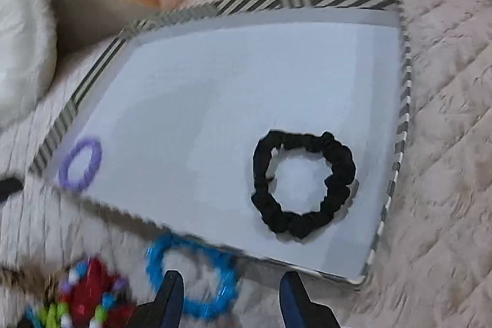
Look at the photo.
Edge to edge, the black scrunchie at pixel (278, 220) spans 6 centimeters.
